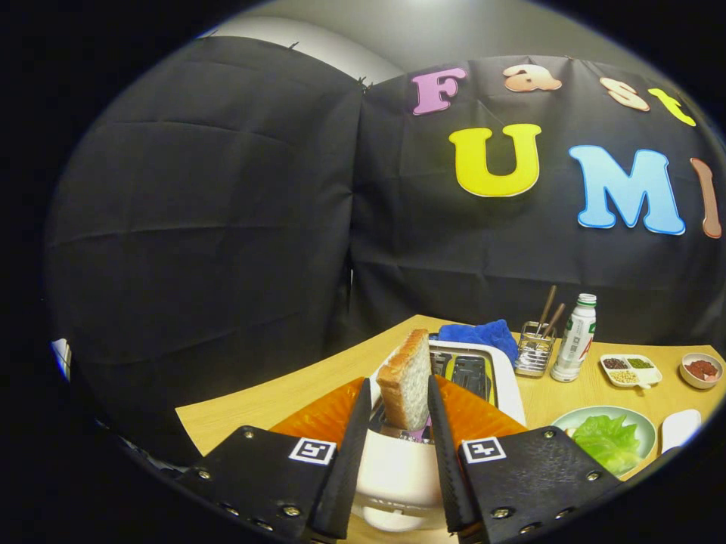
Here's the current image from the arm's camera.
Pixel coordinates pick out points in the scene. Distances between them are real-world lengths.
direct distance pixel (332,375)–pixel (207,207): 61 cm
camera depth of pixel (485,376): 17 cm
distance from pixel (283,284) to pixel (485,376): 76 cm
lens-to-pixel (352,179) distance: 102 cm
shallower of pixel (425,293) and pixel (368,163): pixel (425,293)
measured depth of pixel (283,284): 83 cm
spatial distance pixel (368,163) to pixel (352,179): 11 cm
